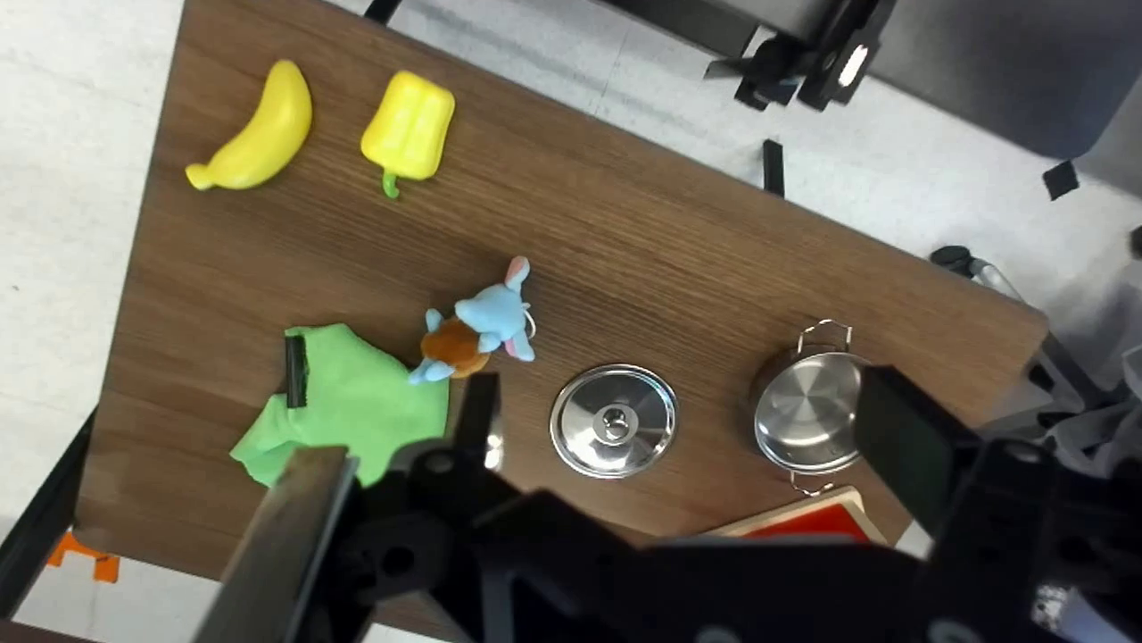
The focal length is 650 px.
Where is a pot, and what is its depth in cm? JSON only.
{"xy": [806, 382], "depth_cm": 48.6}
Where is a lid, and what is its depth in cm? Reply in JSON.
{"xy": [616, 405], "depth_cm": 49.2}
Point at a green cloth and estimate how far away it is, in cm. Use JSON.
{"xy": [367, 412], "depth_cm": 45.6}
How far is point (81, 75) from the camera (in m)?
1.083
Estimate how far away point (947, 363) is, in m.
0.502
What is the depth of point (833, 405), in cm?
49.4
